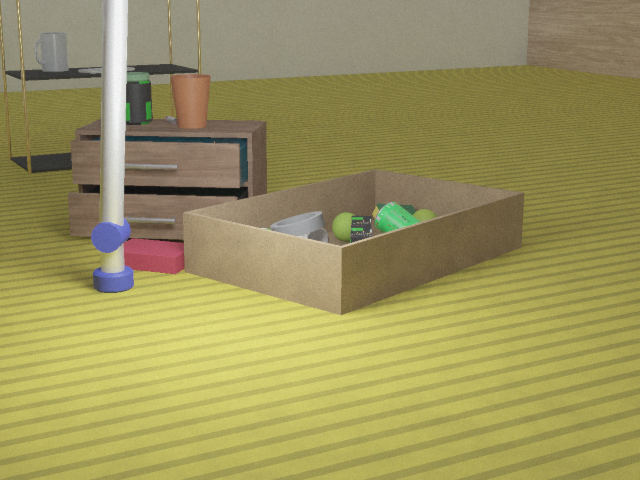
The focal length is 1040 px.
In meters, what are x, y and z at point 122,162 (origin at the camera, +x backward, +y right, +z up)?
(-1.868, -0.355, 0.139)

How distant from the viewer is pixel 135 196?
2.225 metres

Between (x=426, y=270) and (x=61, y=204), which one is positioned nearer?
(x=426, y=270)

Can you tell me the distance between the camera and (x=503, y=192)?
2.215 metres

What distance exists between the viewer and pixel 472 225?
6.749 ft

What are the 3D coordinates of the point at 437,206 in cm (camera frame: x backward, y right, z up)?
(-233.6, 26.4, 7.5)

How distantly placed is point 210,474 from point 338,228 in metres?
1.062

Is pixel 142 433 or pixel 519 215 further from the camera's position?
pixel 519 215

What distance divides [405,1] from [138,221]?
4.099 m

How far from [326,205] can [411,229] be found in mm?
449

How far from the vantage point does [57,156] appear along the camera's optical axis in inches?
128.07

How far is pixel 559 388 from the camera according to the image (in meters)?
1.474

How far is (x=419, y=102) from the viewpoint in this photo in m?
4.651

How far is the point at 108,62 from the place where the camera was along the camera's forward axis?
181.0 cm

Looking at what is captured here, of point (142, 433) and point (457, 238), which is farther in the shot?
point (457, 238)

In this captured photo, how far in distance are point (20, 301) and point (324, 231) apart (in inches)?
23.89

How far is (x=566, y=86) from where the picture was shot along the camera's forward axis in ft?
17.382
